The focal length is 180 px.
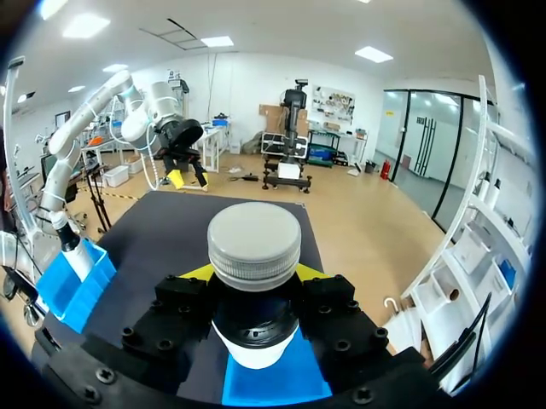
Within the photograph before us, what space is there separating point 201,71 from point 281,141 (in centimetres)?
265.1

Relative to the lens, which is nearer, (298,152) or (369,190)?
(369,190)

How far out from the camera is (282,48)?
2.939 metres

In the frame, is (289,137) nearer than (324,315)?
No

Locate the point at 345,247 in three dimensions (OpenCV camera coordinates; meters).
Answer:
(0.810, 0.475, 1.612)

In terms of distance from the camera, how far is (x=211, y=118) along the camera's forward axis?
3910mm

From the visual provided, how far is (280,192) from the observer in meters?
2.503

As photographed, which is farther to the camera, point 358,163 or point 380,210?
point 358,163

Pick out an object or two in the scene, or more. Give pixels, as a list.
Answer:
- bottle (254, 243)

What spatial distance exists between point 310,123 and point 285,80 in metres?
1.201

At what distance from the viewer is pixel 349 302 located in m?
0.064

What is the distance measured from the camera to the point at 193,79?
343.0cm

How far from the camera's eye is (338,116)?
383.6cm

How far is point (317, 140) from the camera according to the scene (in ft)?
12.962

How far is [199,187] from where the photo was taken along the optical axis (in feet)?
7.781

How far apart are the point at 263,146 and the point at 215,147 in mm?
1005

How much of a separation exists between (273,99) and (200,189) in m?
2.788

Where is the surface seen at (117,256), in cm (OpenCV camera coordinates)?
(-40.9, 16.1, 36.4)
